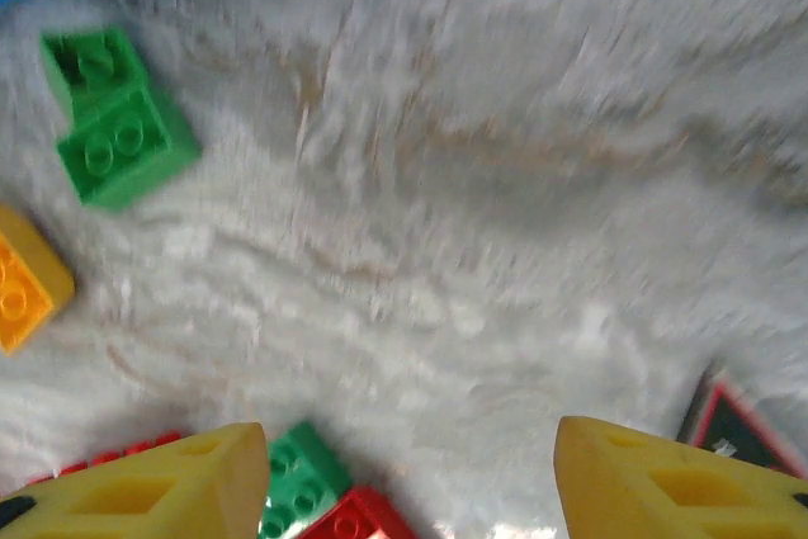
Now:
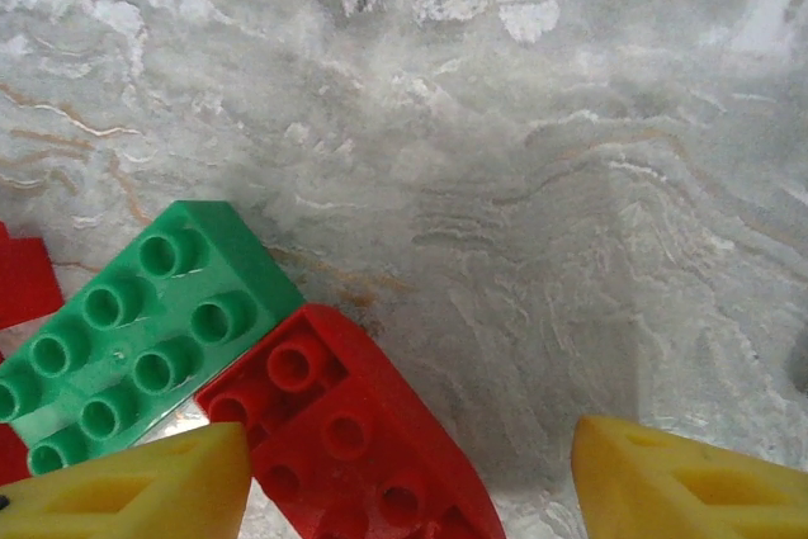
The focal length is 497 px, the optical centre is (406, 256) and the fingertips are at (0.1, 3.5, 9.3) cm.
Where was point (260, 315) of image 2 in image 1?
[327, 492]
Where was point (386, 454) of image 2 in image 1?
out of view
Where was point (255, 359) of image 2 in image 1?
[326, 522]
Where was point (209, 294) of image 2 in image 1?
[300, 483]
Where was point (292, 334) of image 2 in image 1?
[346, 509]
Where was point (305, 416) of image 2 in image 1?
out of view
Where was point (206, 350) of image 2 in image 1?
[299, 516]
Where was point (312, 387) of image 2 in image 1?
out of view
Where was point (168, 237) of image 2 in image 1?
[281, 456]
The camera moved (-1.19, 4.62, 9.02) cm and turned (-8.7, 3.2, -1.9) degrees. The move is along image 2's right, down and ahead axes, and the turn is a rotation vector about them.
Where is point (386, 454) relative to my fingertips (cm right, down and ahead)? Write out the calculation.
Match in image 1: out of view, so can't triangulate
Depth by eye ≈ 9.0 cm
Right of the camera = (x - centre x) · depth / focal length = (386 - 406) · 9.0 / 497 = -0.4 cm
Down from the camera = (y - centre y) · depth / focal length = (454 - 256) · 9.0 / 497 = 3.6 cm
Offset = (right, down, depth) - fingertips = (-0.4, 3.6, 9.0) - (0.1, 3.5, 9.3) = (-0.5, 0.1, -0.3) cm
Is that point where the fingertips would close? yes
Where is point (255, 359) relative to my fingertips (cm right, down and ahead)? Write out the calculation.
Match in image 1: (326, 522)
Lens distortion: small
Corrected for the turn = (326, 522) rotated by (8.7, -3.2, 1.9) degrees = (296, 431)
Parallax in y = 431 - 359 = 72 px
Pixels from centre = 431 - 256 = 175 px
Depth = (focal length · move down - pixels from centre · move ahead) / parallax = (497 · 4.62 - 175 · 9.02) / 72 = (2296.14 - 1578.5) / 72 = 717.64 / 72 = 10.0 cm
Right of the camera = (x - centre x) · depth / focal length = (255 - 406) · 10.0 / 497 = -3.0 cm
Down from the camera = (y - centre y) · depth / focal length = (359 - 256) · 10.0 / 497 = 2.1 cm
Offset = (right, down, depth) - fingertips = (-3.0, 2.1, 10.0) - (0.1, 3.5, 9.3) = (-3.1, -1.4, 0.7) cm
Is that point where the fingertips would close? maybe
